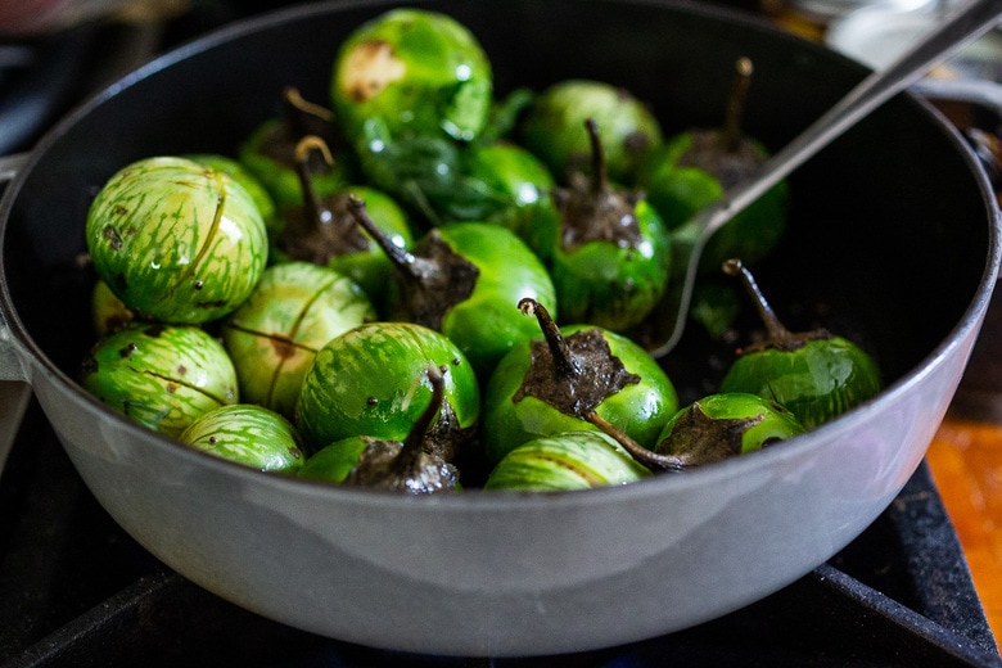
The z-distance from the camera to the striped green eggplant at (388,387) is 42.2 centimetres.
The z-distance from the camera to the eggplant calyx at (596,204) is 50.0 centimetres.
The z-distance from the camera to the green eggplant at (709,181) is 54.0 centimetres.
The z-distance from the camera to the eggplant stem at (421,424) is 38.1 centimetres.
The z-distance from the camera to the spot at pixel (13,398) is 50.3 centimetres.
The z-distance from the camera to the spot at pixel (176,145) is 55.9 centimetres.
